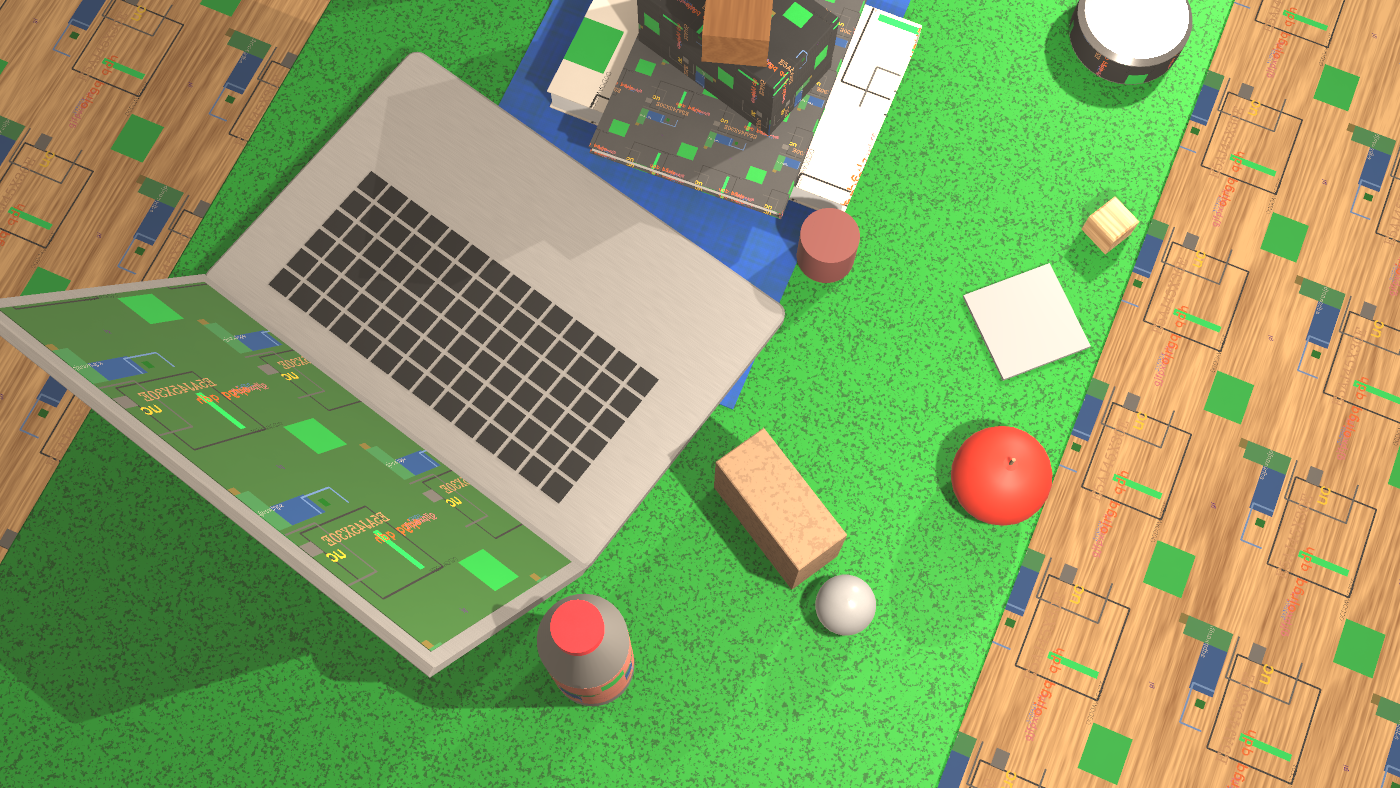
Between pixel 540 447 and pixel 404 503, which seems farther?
pixel 540 447

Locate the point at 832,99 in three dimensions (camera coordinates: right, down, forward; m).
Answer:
(0.097, -0.215, 1.114)

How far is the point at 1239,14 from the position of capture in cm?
203.7

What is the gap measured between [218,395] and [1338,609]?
137.4cm

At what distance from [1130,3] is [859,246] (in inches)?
10.77

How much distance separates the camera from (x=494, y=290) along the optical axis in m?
1.082

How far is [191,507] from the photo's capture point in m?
1.044

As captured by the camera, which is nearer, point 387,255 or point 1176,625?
point 387,255

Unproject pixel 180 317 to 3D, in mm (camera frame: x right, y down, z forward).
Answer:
(-342, -50, 1006)

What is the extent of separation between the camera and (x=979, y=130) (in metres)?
1.137

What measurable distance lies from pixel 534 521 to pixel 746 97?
1.078 ft

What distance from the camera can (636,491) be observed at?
1.038 meters

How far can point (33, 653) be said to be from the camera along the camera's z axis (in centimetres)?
101.3

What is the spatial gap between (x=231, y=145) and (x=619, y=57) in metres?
1.006

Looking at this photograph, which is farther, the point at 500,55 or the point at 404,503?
the point at 500,55

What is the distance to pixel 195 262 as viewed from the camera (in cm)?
109.9

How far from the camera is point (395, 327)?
1.073 meters
